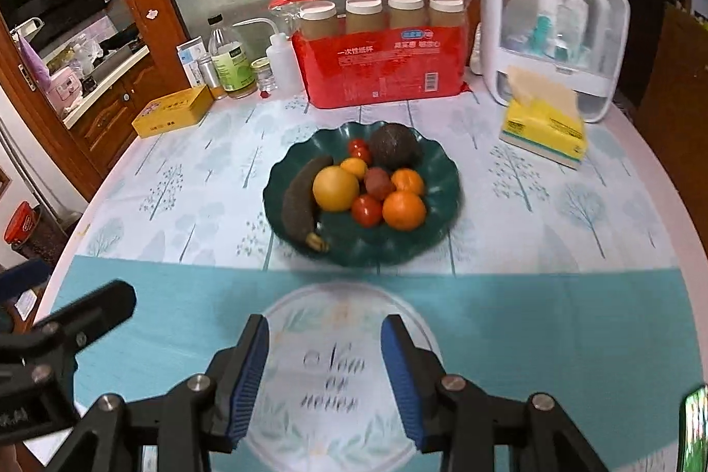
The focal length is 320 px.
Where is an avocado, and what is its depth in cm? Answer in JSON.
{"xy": [395, 146], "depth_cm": 36.1}
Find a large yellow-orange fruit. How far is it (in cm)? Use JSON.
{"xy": [335, 188], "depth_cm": 34.7}
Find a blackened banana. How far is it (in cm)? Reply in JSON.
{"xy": [299, 204], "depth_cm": 35.5}
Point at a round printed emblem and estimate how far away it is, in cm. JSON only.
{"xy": [334, 381], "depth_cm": 26.9}
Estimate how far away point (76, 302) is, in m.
0.094
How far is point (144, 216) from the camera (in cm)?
45.6
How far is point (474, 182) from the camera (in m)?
0.372
